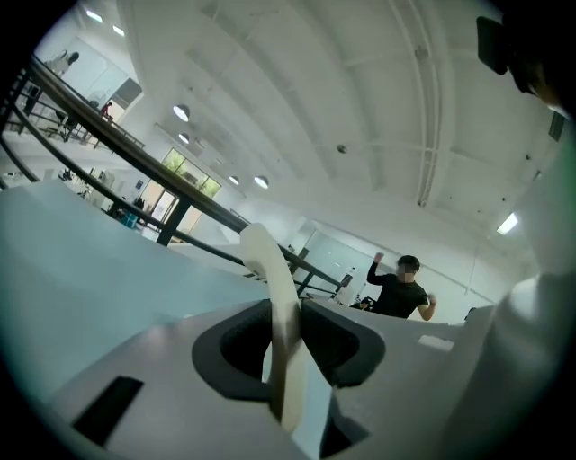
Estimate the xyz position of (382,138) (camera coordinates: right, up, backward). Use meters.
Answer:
(1.883, 1.829, -2.071)

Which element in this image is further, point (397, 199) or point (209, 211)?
point (397, 199)

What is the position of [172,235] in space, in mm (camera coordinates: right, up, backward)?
(-561, -26, -549)

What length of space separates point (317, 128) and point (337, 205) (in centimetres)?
213.3

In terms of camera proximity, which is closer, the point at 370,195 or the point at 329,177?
the point at 370,195

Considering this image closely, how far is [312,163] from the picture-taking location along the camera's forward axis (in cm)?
408.6

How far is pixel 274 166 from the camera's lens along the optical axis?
528.2 centimetres

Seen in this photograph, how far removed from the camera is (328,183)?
420.4 cm

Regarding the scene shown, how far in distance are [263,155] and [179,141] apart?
413.2cm

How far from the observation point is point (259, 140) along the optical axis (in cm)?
425.1

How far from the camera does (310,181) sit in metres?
4.706

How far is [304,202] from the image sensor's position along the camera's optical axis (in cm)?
447.6

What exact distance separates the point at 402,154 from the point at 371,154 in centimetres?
68.8

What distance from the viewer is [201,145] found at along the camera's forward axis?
494.9 centimetres

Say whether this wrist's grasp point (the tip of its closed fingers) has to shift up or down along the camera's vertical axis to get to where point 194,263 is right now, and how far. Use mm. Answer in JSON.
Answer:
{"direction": "down", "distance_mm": 104}

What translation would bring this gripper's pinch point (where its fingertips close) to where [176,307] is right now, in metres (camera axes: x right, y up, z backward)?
(-0.312, -0.160, -0.173)

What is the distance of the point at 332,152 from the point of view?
3286mm

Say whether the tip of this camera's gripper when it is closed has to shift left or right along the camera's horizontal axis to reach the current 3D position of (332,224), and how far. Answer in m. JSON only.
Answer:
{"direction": "right", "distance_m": 1.219}

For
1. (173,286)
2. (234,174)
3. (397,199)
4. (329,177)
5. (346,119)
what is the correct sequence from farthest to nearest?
(234,174), (329,177), (397,199), (346,119), (173,286)

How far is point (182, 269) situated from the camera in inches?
17.72

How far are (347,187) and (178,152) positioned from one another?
750.1 cm

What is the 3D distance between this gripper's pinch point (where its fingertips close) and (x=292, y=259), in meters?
1.113

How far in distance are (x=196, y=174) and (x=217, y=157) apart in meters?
1.407

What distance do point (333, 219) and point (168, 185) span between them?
11.843 ft

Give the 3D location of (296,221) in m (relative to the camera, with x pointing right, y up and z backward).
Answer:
(0.317, 0.308, -4.592)

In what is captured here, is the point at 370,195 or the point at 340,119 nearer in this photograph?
the point at 340,119

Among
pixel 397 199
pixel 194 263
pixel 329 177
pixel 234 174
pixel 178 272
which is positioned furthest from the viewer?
pixel 234 174
